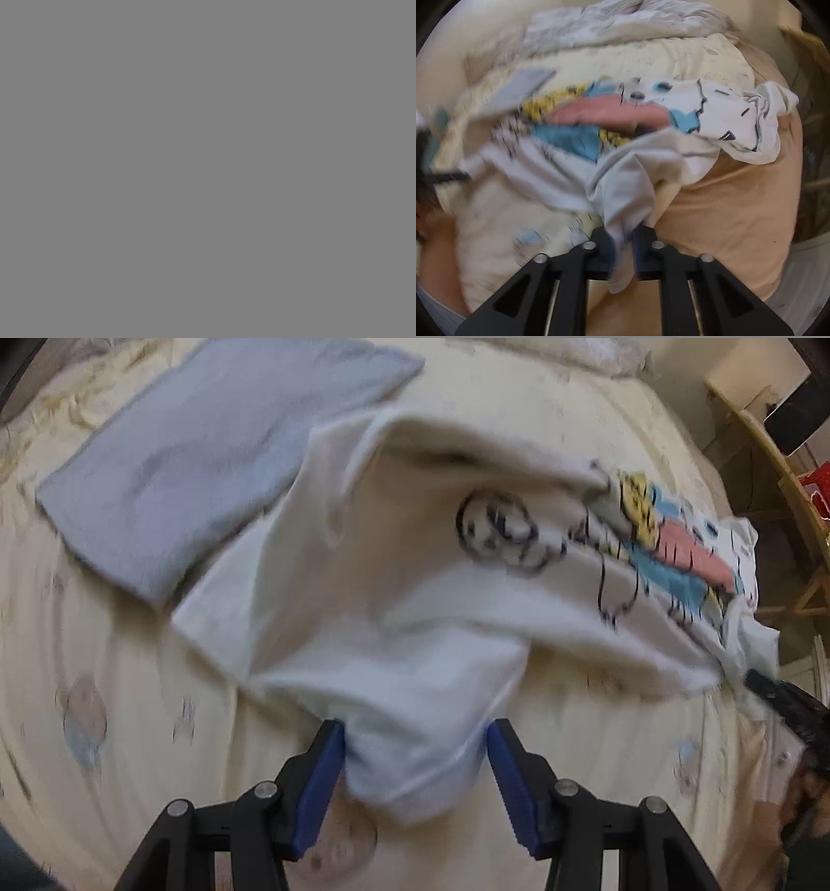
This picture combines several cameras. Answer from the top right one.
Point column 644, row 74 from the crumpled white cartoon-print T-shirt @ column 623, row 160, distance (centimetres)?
23.9cm

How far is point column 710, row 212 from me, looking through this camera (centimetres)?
13.5cm

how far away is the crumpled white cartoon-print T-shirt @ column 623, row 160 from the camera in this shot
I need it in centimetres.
12.1cm

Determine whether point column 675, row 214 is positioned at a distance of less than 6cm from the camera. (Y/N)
N

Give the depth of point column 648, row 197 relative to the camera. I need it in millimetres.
107mm

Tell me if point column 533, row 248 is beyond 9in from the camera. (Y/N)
N

